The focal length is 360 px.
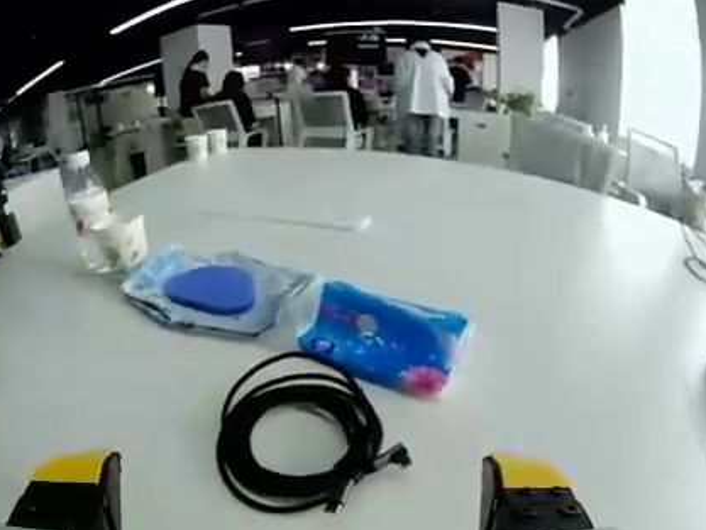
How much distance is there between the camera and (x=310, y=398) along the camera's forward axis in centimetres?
24.5

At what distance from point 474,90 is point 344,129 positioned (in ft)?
11.953

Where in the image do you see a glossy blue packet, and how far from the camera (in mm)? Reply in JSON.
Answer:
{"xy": [386, 339], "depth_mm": 301}

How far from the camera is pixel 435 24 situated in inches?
186.18

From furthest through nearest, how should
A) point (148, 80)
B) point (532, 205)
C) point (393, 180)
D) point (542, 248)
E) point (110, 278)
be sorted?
point (148, 80) → point (393, 180) → point (532, 205) → point (542, 248) → point (110, 278)

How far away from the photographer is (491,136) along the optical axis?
280.6cm

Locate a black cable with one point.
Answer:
(302, 436)

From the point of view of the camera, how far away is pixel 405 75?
8.217 feet

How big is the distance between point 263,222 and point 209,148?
2.435ft

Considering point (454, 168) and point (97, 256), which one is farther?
point (454, 168)

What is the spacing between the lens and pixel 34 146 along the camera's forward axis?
3.255 m

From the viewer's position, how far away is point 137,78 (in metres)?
4.379

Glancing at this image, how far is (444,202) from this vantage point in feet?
2.137

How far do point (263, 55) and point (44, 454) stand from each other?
3766 mm

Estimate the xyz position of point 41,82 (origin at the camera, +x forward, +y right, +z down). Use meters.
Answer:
(3.093, -4.170, -2.819)

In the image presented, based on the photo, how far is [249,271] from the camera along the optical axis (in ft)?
1.297

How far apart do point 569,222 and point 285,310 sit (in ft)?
1.919

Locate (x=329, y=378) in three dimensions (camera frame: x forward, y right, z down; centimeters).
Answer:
(26.2, -1.7, 8.6)

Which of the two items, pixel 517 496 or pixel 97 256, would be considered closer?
pixel 517 496
